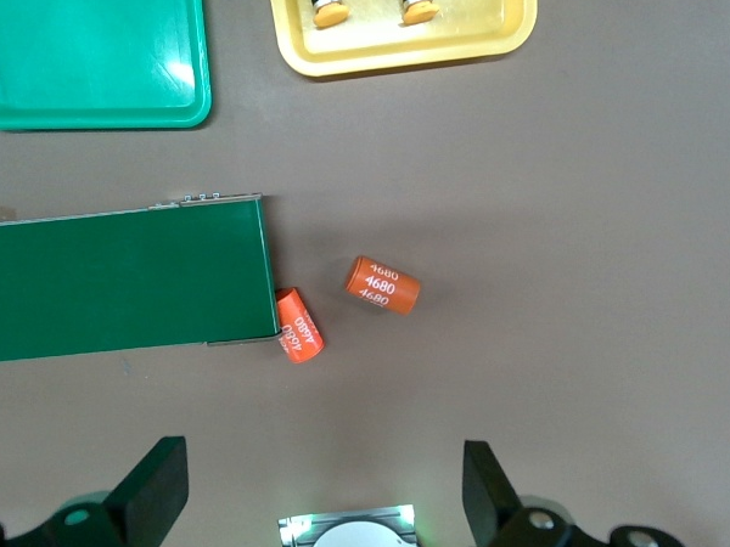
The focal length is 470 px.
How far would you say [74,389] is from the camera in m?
0.602

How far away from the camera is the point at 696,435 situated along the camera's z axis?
671mm

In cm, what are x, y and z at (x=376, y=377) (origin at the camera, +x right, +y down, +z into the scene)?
(1.5, 13.7, 62.0)

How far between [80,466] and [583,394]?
27.48 inches

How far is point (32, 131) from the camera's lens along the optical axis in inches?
20.18

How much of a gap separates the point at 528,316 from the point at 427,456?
24.2 cm

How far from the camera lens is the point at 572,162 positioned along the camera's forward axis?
1.813 feet

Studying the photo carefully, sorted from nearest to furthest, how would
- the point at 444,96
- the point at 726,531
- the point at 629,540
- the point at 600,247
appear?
the point at 629,540
the point at 444,96
the point at 600,247
the point at 726,531

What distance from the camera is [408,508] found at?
26.90 inches

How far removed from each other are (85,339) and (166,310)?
0.315ft

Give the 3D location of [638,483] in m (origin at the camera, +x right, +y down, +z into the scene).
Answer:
(0.405, 0.311, 0.690)

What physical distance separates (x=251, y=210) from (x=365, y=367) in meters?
0.258

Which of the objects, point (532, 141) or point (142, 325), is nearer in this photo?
point (142, 325)

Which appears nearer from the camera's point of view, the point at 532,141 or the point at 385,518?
the point at 532,141

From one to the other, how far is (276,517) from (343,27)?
0.651 m

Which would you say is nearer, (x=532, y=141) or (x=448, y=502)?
(x=532, y=141)

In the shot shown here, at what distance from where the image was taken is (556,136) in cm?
54.3

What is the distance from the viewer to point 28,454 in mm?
626

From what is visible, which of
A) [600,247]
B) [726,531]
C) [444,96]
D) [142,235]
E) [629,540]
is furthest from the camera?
[726,531]

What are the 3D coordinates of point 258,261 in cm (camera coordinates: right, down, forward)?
(-11.3, -1.2, 49.9)

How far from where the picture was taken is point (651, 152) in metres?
0.554

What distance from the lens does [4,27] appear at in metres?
0.484

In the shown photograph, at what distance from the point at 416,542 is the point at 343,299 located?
40.1 cm
